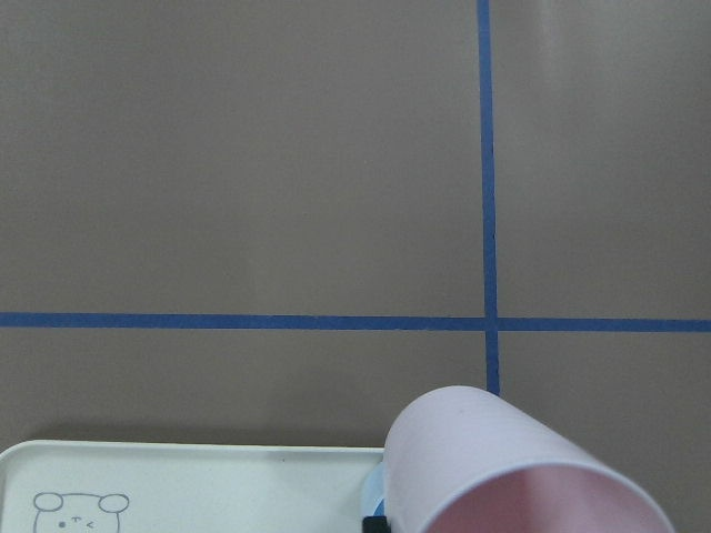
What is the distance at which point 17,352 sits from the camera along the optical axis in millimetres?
348

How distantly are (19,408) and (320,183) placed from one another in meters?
0.26

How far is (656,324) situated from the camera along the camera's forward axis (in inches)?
15.96

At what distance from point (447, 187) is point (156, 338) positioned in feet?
0.79

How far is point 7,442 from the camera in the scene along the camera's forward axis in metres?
0.34

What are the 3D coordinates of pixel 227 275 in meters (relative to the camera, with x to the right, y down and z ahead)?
(-0.092, 0.005, 0.370)

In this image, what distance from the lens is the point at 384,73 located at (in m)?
0.40

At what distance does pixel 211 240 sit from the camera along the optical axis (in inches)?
14.65

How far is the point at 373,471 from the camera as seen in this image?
36.0 cm

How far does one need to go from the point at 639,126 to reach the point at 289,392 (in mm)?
354

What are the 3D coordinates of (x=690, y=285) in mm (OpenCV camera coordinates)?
(269, 13, 414)

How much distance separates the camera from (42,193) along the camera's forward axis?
1.188 feet

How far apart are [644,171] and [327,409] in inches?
12.51

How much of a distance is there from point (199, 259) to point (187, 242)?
0.01 metres

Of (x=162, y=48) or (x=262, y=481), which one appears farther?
(x=162, y=48)

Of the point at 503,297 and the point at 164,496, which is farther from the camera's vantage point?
the point at 503,297

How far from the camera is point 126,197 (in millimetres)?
369

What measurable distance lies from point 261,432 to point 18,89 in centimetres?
30.1

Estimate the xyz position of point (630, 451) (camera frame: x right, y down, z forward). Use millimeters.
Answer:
(208, 138, 391)

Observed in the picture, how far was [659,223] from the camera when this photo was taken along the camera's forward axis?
0.42 metres
